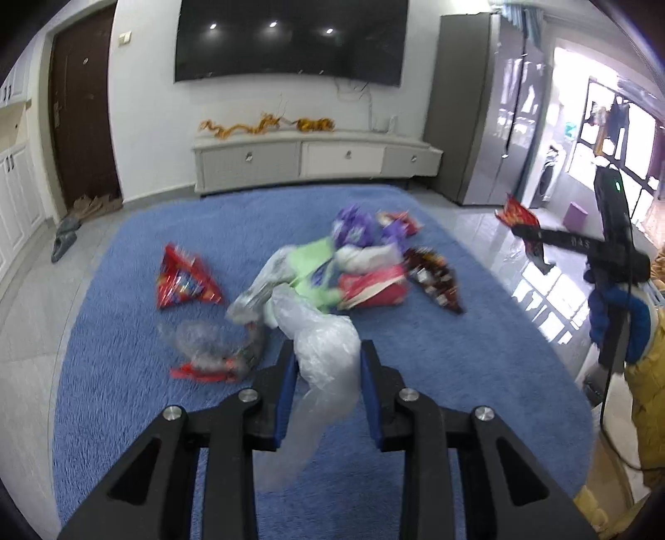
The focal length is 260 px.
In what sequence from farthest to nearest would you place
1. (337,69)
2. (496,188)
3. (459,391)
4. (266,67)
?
(496,188), (337,69), (266,67), (459,391)

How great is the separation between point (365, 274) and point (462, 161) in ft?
6.150

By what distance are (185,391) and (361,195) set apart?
488 mm

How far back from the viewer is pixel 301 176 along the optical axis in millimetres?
1503

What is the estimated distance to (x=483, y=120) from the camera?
1.302 m

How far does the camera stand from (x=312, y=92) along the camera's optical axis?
137.1 centimetres

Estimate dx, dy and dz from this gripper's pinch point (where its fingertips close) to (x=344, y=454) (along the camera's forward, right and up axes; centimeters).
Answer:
(4.7, 1.3, -11.1)

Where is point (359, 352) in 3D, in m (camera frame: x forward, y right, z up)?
(0.115, 0.014, -0.033)

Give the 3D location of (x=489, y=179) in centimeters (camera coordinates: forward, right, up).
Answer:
(169.0, 132.5, 83.4)

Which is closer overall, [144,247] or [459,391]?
[459,391]

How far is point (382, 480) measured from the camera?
159 mm

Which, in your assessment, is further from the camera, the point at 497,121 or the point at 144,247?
the point at 497,121

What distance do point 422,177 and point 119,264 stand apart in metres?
2.275

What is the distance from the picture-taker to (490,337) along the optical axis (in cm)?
27.9

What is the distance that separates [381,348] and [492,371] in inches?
5.55

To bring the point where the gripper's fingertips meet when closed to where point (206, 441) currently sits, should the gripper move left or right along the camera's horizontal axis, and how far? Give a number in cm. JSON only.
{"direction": "left", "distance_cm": 3.9}

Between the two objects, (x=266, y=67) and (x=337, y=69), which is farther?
(x=337, y=69)

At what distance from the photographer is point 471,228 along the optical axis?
1.547 meters

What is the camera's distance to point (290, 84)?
1282mm

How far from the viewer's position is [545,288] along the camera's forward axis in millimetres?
1160

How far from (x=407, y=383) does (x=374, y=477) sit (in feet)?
0.330

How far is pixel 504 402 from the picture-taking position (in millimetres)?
210

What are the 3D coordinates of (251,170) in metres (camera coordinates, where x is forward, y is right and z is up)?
(1.342, -0.453, 0.637)

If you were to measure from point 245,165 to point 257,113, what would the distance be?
1.376 feet

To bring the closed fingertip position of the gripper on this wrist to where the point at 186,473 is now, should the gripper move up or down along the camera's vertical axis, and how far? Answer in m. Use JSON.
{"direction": "down", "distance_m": 0.022}

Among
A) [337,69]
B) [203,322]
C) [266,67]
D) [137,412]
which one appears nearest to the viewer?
[137,412]

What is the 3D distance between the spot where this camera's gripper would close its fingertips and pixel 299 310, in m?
0.024
